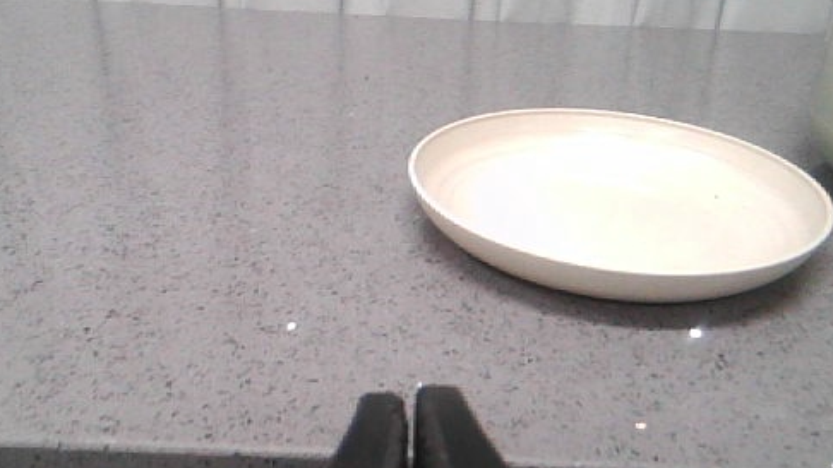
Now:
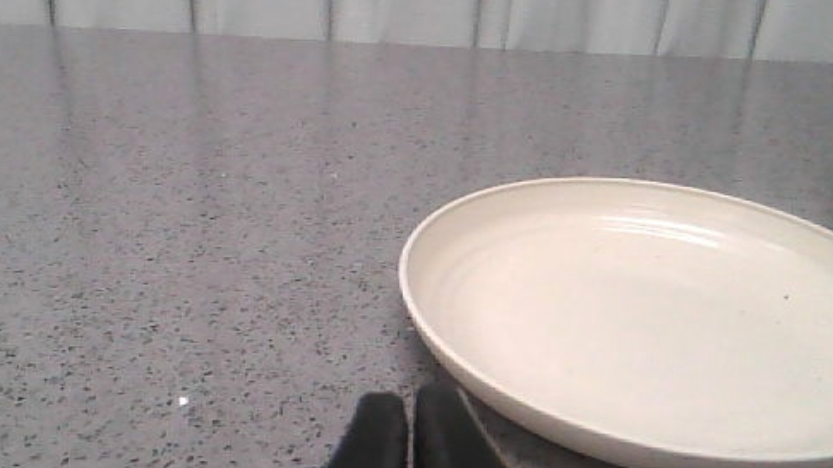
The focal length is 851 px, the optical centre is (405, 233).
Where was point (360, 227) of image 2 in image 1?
[375, 151]
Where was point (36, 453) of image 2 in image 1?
[142, 286]
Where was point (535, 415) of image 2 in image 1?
[510, 253]
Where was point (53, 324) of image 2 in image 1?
[139, 211]
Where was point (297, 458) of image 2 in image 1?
[335, 291]
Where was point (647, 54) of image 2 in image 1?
[624, 25]
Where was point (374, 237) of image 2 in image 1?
[386, 158]
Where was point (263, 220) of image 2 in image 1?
[295, 145]
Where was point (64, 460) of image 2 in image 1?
[163, 290]
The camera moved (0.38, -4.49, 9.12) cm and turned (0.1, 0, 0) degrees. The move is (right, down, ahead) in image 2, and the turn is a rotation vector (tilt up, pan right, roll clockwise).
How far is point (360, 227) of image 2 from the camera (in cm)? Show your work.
In image 1: (375, 151)
Lens distortion: small
Without the rotation = (375, 151) rotated by (-0.1, 0, 0) degrees = (375, 152)
Shift in y = 152 - 227 = -75 px
Pixels from centre = 152 - 233 = -81 px
Depth = (focal length * move down - pixels from centre * move ahead) / shift = (851 * (-4.49) - (-81) * 9.12) / (-75) = (-3820.99 - (-738.72)) / (-75) = -3082.27 / (-75) = 41.1 cm
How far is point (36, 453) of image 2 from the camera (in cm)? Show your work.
In image 1: (142, 286)
Lens distortion: small
Without the rotation = (142, 286) rotated by (-0.1, 0, 0) degrees = (142, 287)
Shift in y = 287 - 453 = -166 px
Pixels from centre = 287 - 233 = 54 px
Depth = (focal length * move down - pixels from centre * move ahead) / shift = (851 * (-4.49) - 54 * 9.12) / (-166) = (-3820.99 - 492.48) / (-166) = -4313.47 / (-166) = 26.0 cm
